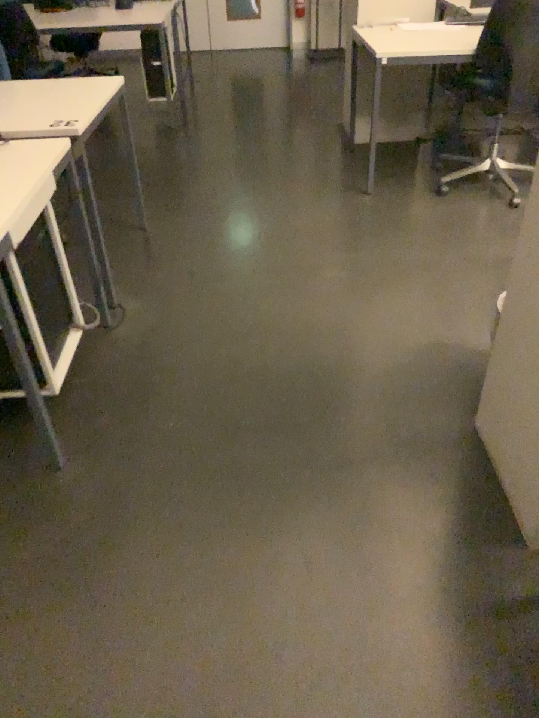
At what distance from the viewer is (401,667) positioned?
51.2 inches

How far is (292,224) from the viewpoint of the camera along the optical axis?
123 inches

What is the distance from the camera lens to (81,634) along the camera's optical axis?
1.38m

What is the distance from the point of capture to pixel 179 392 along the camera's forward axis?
6.76ft

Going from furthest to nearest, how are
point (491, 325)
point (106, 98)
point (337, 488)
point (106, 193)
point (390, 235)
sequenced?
point (106, 193) > point (390, 235) > point (106, 98) > point (491, 325) > point (337, 488)

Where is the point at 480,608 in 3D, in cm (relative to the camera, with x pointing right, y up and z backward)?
(49, -60, -140)

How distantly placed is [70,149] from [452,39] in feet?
7.80

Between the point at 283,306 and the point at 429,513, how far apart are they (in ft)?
3.74

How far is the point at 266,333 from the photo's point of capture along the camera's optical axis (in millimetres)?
2336

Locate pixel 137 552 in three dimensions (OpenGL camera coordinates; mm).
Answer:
(-336, -518, -1550)

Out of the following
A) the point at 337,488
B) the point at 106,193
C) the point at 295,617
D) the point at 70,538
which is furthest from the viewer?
the point at 106,193

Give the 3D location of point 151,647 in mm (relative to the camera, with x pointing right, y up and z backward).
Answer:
(-261, -664, -1347)

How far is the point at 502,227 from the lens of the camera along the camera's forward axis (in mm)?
3002

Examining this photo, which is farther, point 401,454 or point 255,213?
point 255,213

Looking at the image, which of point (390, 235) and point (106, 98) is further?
point (390, 235)

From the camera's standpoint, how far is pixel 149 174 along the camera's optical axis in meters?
3.77

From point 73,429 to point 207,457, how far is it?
46 cm

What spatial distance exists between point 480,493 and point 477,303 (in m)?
1.01

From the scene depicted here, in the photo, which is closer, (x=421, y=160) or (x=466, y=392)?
(x=466, y=392)

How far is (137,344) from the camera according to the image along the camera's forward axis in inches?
90.5

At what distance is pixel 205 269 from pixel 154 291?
28cm

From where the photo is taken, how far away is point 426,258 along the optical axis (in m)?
2.78

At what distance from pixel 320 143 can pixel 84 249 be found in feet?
7.55
